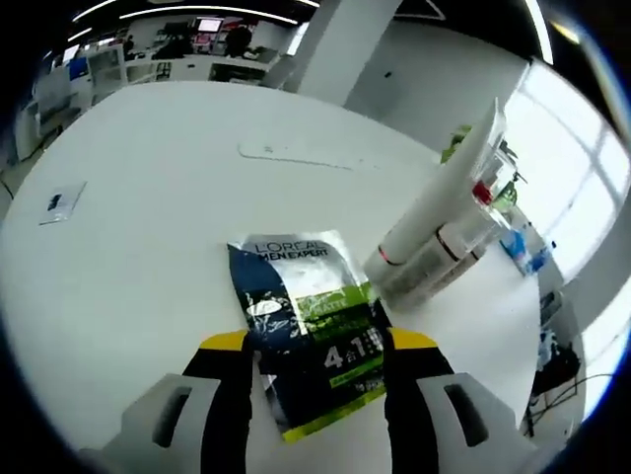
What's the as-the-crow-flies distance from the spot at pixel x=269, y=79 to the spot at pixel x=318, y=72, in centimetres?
88.2
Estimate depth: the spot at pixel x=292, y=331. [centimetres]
13.0
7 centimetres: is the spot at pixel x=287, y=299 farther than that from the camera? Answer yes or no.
yes
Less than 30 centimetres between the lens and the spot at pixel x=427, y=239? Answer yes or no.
yes
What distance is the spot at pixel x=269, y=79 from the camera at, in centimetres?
138.8
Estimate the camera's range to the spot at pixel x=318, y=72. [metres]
1.904
